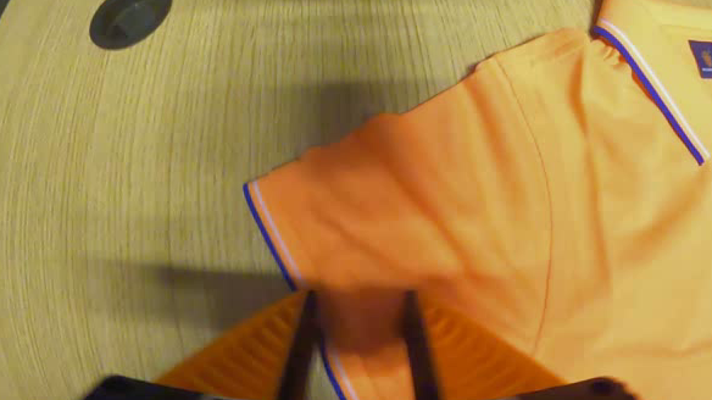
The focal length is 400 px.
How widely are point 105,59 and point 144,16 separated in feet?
0.130

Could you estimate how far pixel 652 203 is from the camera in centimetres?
16.1

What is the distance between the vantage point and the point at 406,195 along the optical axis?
0.168 meters

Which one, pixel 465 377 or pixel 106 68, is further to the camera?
pixel 106 68

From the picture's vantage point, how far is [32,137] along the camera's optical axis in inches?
7.12

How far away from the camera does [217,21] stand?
19.0 centimetres

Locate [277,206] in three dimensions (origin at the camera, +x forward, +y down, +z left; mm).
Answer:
(170, 4, 35)

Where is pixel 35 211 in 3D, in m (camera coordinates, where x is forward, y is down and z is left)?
(0.174, 0.017, 0.188)

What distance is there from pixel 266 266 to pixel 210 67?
119 mm

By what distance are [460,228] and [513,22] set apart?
137 mm

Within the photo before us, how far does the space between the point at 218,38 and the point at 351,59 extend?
3.03 inches

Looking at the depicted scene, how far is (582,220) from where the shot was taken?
0.162 m

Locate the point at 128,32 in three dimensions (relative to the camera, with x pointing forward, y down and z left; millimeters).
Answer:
(190, -111, 143)

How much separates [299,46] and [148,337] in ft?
0.611

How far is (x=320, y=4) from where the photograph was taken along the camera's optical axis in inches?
7.52

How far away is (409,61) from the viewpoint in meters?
0.184

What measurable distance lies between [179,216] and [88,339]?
10.1 centimetres

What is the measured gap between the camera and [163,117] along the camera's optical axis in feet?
0.595

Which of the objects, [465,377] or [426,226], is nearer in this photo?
[465,377]

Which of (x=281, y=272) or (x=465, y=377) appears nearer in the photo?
(x=465, y=377)

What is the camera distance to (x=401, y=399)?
15.4 cm
